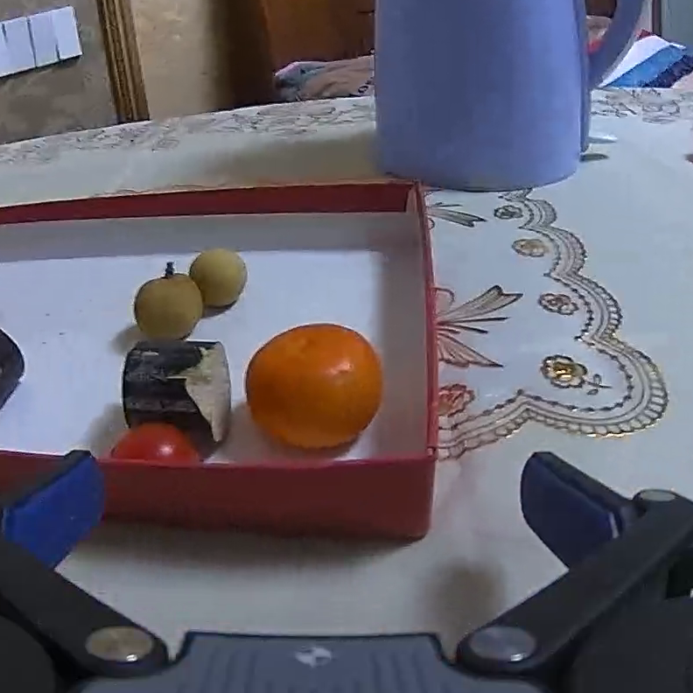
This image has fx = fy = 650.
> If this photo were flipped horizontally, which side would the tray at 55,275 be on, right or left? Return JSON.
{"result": "right"}
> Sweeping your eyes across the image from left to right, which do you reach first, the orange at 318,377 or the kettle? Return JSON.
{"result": "the orange"}
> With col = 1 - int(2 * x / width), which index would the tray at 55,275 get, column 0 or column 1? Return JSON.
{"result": "column 1"}
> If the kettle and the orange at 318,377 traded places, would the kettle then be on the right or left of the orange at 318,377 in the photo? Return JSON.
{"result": "left"}
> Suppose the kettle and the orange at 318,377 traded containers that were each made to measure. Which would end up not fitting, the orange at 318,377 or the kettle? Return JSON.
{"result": "the kettle"}
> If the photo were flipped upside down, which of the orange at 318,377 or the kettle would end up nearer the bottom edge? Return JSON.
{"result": "the kettle"}
